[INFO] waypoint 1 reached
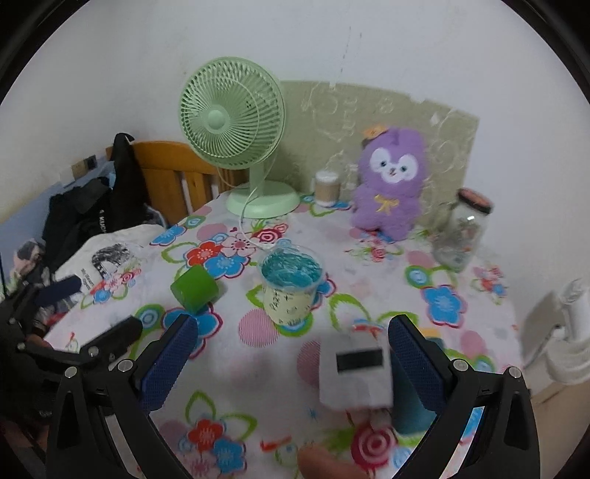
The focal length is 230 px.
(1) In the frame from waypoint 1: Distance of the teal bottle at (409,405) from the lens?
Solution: The z-distance from the camera to the teal bottle at (409,405) is 0.150 metres.
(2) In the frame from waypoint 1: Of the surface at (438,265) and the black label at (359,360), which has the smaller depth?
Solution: Between the surface at (438,265) and the black label at (359,360), the one more in the foreground is the black label at (359,360).
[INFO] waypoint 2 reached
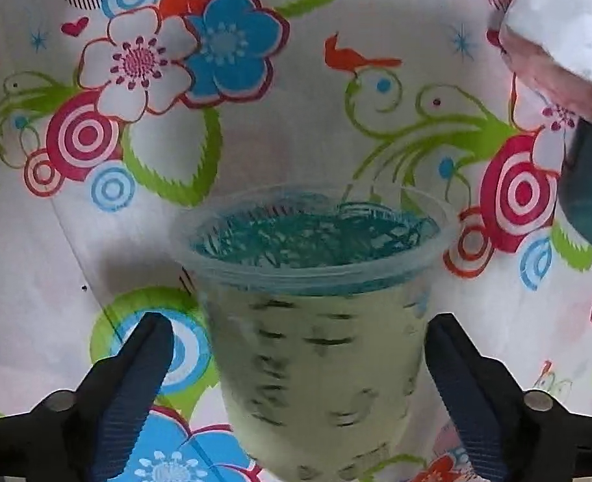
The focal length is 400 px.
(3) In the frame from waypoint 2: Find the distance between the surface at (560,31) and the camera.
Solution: The image puts the surface at (560,31) at a depth of 0.106 metres.
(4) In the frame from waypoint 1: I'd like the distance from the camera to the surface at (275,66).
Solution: The surface at (275,66) is at a depth of 0.405 metres.
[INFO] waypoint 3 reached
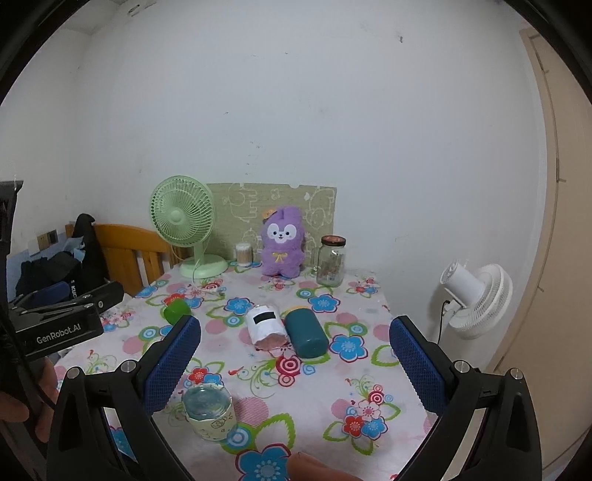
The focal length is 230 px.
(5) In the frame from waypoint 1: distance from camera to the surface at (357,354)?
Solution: Measured from the camera, the surface at (357,354) is 0.175 metres away.
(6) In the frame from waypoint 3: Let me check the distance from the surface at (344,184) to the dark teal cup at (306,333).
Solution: The 3D distance between the surface at (344,184) and the dark teal cup at (306,333) comes to 0.510 metres.
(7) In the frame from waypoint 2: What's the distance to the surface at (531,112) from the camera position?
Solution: The surface at (531,112) is at a depth of 0.160 metres.
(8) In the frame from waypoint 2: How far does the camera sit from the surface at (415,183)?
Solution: Measured from the camera, the surface at (415,183) is 0.153 metres away.
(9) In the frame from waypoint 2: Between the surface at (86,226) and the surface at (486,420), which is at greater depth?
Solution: Between the surface at (86,226) and the surface at (486,420), the one lying at greater depth is the surface at (86,226).
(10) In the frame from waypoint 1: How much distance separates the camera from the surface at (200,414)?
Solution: The surface at (200,414) sits 0.175 metres from the camera.
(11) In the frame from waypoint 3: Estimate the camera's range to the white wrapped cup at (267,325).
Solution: From the look of it, the white wrapped cup at (267,325) is 0.401 metres from the camera.
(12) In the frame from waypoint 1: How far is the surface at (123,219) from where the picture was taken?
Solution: The distance from the camera to the surface at (123,219) is 0.733 metres.
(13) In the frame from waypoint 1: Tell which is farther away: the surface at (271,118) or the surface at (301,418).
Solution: Of the surface at (271,118) and the surface at (301,418), the camera is farther from the surface at (271,118).
